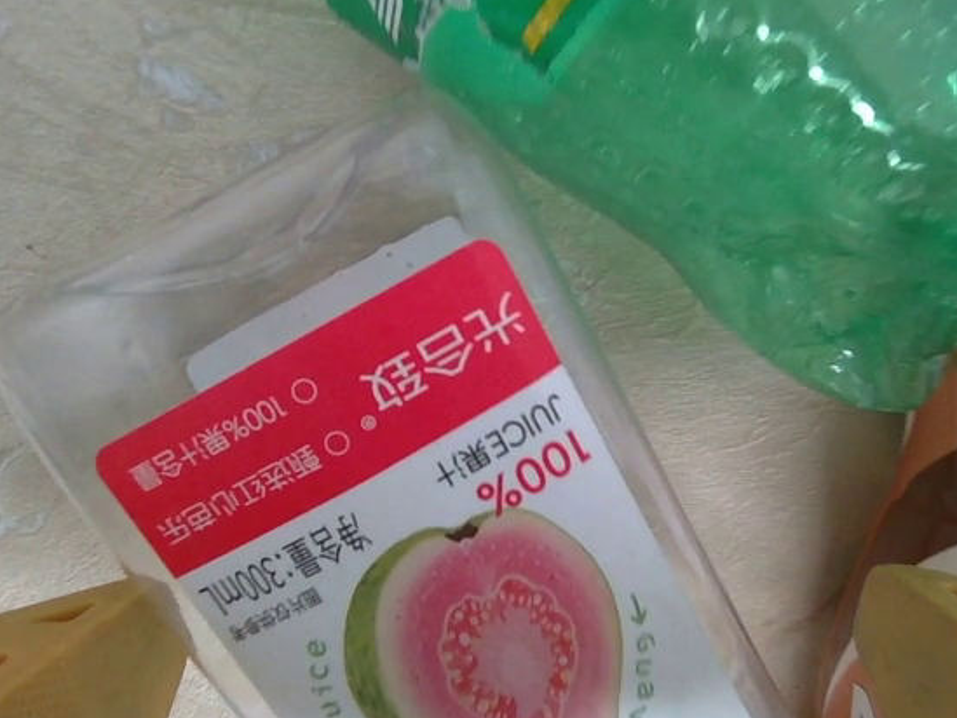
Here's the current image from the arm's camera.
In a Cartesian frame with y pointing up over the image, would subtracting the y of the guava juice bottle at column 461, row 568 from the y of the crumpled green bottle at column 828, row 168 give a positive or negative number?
positive
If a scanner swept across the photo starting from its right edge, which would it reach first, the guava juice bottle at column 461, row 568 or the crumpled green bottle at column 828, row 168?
the crumpled green bottle
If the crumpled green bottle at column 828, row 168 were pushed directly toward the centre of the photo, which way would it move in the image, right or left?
left
